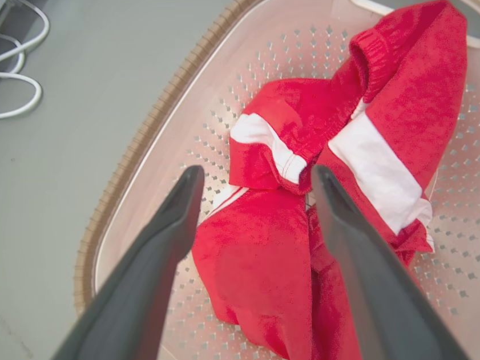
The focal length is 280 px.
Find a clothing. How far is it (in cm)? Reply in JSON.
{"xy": [386, 106], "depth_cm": 18.5}
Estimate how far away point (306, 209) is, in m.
0.25
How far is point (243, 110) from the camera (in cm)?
26.4
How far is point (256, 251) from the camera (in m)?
0.23
